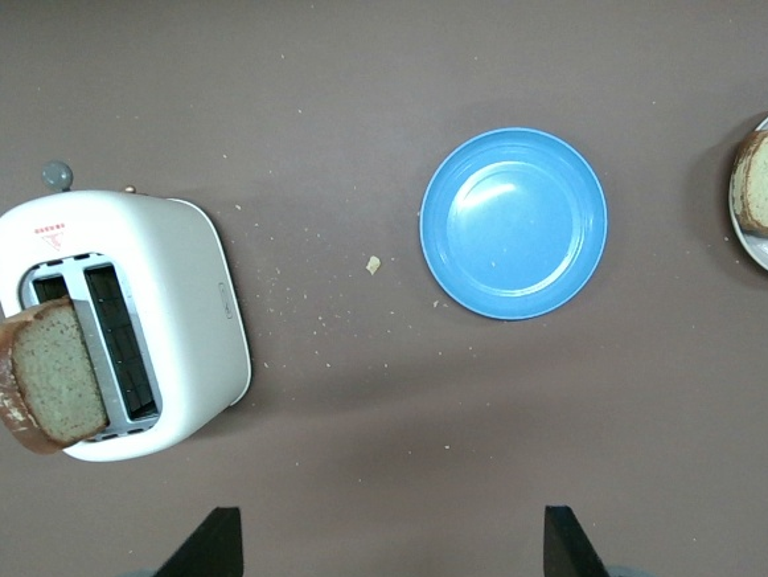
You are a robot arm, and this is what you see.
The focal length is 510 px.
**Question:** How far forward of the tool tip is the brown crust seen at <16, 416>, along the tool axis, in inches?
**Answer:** Close to 7.0 inches.

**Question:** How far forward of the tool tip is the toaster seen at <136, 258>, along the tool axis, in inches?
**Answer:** Close to 9.7 inches.

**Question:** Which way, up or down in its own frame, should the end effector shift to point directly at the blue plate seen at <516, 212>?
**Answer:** It's up in the gripper's frame.

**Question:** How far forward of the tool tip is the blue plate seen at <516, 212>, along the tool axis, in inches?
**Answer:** Close to 15.8 inches.

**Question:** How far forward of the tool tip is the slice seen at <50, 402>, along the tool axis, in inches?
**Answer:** Close to 7.9 inches.

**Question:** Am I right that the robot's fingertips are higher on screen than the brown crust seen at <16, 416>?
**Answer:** No.

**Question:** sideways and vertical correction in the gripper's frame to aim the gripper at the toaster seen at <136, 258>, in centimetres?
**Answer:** Move the gripper 21.9 centimetres to the left and 9.2 centimetres up.

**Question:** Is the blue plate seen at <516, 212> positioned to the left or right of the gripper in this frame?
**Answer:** Right, I think.

